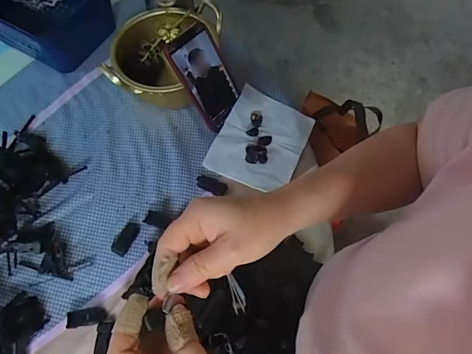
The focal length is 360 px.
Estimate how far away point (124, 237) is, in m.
0.512
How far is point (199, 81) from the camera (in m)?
0.545
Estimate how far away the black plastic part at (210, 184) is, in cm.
55.2
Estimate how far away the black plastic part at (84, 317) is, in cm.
47.7
